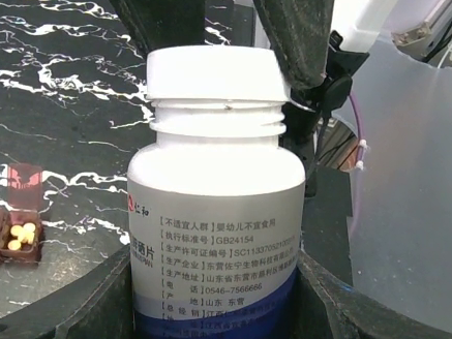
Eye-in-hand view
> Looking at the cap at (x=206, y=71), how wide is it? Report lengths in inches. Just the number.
0.5
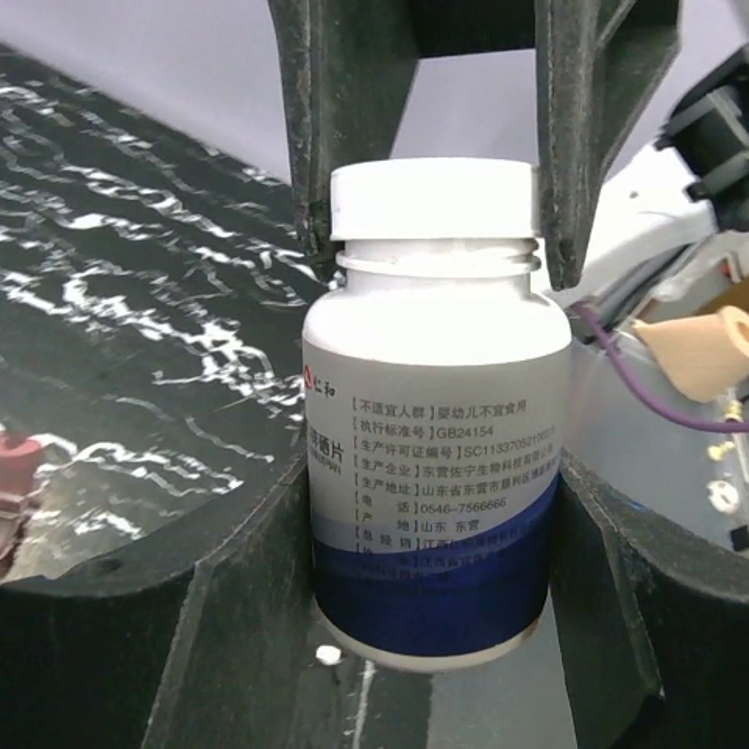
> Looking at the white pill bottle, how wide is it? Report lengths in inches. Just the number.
1.8
